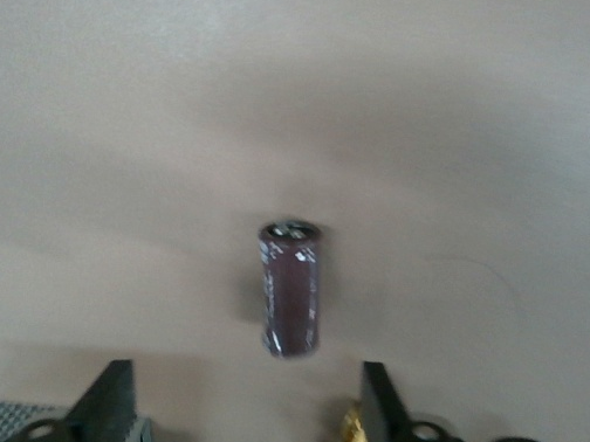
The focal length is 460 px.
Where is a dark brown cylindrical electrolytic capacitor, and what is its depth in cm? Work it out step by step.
Position in the image: (288, 242)
Endpoints: (289, 220), (289, 356)
Apparent span = 356 - 220 = 136 px
Physical span ≈ 6.5 cm
Distance from the camera = focal length × physical span / apparent span = 460 × 6.5 / 136 = 22.0 cm
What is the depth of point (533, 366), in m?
0.24
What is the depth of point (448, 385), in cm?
25.1
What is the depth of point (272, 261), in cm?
20.9
